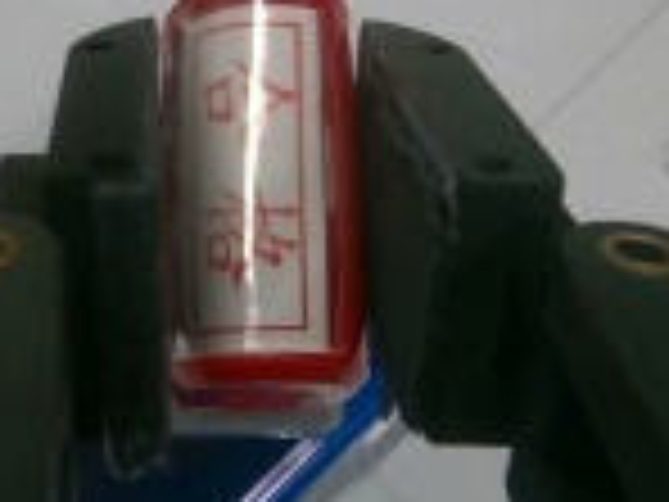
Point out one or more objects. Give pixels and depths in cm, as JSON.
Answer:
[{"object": "red-faced stamp", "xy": [259, 187], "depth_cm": 10.3}]

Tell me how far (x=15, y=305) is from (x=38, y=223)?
1.8cm

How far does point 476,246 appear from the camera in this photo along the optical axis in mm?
86

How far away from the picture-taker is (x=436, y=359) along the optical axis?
0.297 ft

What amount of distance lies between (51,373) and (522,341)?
4.4 cm

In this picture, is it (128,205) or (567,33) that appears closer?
(128,205)

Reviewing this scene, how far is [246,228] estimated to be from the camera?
0.102 meters

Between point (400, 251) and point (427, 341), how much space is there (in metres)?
0.011

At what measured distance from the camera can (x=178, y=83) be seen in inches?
4.24

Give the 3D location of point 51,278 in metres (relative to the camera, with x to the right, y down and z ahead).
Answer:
(-0.022, 0.002, 0.074)

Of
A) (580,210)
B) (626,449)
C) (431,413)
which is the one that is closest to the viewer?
(626,449)

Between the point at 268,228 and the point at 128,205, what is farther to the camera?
the point at 268,228

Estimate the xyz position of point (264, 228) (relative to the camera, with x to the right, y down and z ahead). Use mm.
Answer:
(-8, -2, 102)

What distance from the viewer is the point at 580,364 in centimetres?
7.8

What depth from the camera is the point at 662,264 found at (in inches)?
3.32

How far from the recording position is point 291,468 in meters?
0.199

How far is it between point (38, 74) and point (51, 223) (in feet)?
0.560

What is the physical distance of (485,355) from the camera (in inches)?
3.58
